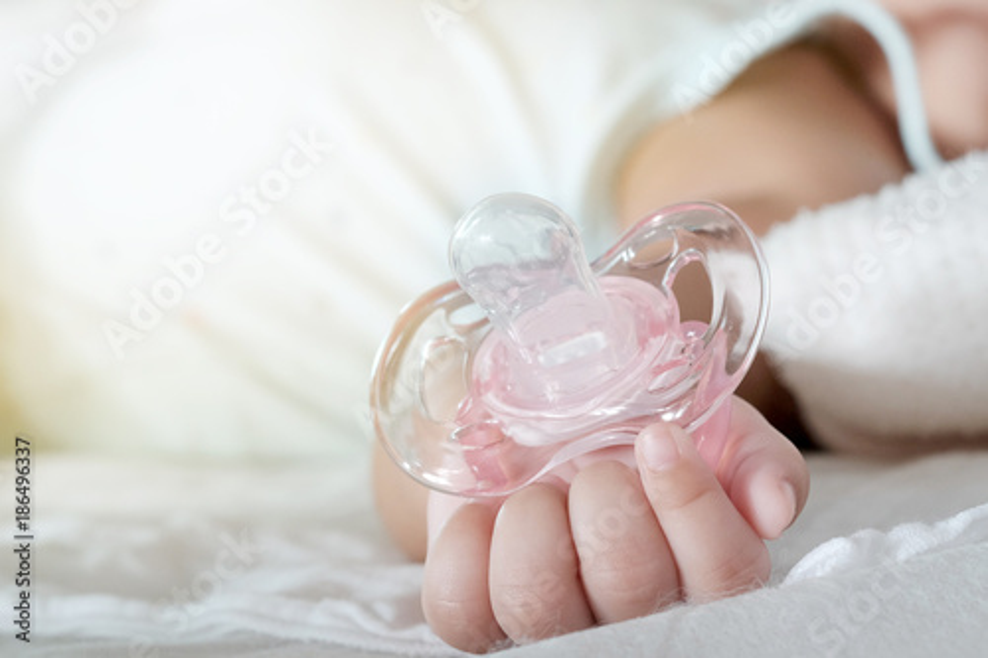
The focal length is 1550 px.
The transparent pacifier shield at (522, 291) — real length (inches)?
1.8in
